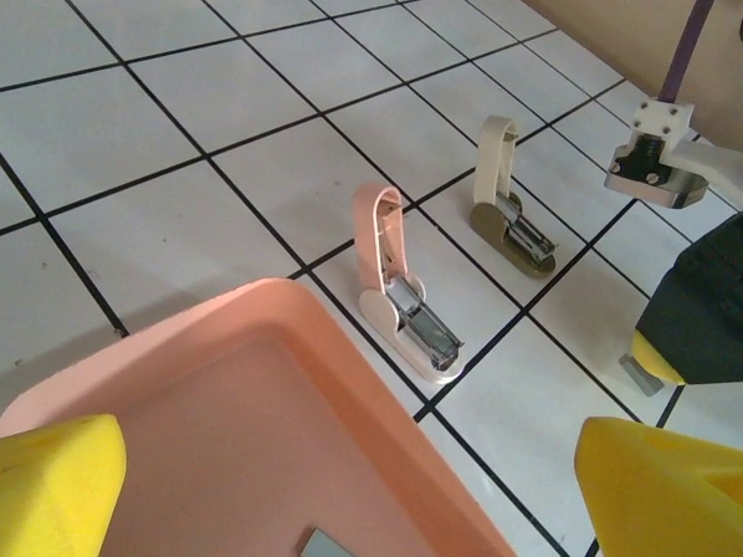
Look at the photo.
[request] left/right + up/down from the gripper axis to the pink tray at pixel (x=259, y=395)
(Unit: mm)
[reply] 42 to the left; 87 down
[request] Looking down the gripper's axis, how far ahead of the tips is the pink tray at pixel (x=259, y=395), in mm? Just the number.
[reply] 110
